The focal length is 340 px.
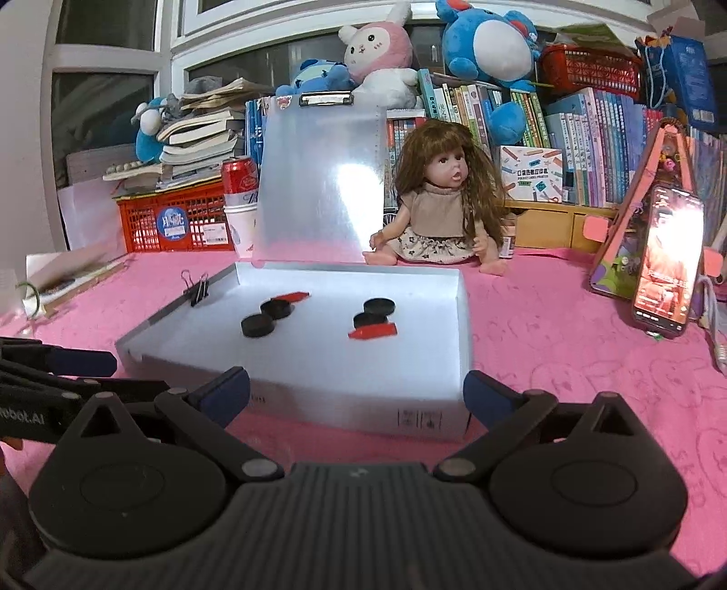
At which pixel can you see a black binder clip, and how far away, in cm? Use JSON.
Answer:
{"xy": [198, 290], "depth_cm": 36.4}

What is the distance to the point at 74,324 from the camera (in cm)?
35.9

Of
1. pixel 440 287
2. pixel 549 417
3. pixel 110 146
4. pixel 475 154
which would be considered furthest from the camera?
pixel 110 146

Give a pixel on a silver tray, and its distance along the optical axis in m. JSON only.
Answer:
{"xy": [317, 400], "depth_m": 0.203}

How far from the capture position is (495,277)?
45.4 cm

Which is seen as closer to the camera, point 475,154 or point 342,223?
point 475,154

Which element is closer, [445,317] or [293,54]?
[445,317]

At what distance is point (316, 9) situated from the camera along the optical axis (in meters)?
0.625

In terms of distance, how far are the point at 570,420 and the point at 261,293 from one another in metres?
0.389

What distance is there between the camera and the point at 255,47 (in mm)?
708

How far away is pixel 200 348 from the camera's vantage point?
302mm

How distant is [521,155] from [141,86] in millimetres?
1001

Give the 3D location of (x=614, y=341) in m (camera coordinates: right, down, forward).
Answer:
(0.263, 0.053, 0.275)

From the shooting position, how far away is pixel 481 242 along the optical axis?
445 millimetres

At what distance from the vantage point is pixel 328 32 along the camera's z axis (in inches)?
25.91

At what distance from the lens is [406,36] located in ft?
1.810

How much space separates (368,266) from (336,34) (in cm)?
66.3

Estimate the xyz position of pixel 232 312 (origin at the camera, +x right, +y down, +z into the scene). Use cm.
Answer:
(-14.7, 2.6, 37.4)

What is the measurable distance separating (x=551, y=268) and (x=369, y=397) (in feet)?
1.375
